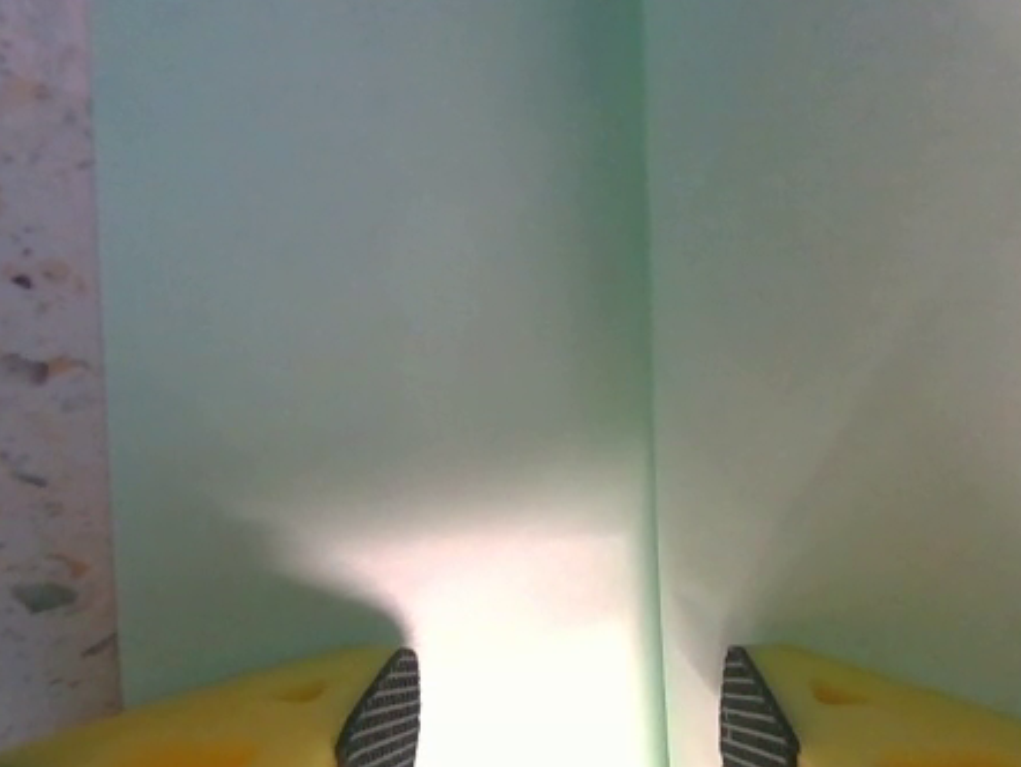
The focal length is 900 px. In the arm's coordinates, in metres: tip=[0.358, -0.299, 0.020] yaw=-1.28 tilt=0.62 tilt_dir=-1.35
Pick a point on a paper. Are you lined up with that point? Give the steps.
Paper: pixel (507, 216)
Spot straight below the gripper: (522, 634)
Error right in the picture ~ 0.000 m
Error up in the picture ~ 0.048 m
Picture right, in the arm's axes = (cos(yaw), sin(yaw)) = (cos(-1.28), sin(-1.28)) = (0.287, -0.958)
Picture up, in the arm's axes = (-sin(yaw), cos(yaw)) = (0.958, 0.287)
Move = error right * picture right + error up * picture up = 0.000 * (0.287, -0.958) + 0.048 * (0.958, 0.287) = (0.046, 0.014) m
New position = tip + move = (0.358, -0.299) + (0.046, 0.014) = (0.404, -0.285) m
Length of the move = sqrt(0.046**2 + 0.014**2) = 0.048 m
Lined up (within 0.02 m)? 0.048 >= 0.02, so no
